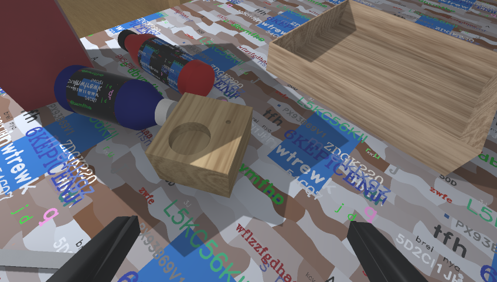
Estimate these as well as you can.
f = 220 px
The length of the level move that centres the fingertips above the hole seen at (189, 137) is 4.2 inches.
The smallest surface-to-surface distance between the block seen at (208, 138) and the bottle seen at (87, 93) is 0.3 inches.
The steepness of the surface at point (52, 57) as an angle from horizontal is 90°.
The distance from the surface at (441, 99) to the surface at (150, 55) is 15.8 inches.
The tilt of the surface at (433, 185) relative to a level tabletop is 0°.
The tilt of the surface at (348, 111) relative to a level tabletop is 90°.
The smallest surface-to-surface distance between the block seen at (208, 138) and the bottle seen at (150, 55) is 0.9 inches.
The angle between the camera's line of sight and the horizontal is 53°.
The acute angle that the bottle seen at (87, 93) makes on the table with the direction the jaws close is 16°.
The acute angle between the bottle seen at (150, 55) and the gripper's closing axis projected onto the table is 37°.
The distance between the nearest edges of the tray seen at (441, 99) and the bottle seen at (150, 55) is 3.4 inches.
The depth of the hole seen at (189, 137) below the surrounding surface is 0.5 inches.
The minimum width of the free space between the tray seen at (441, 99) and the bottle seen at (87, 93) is 6.0 inches.
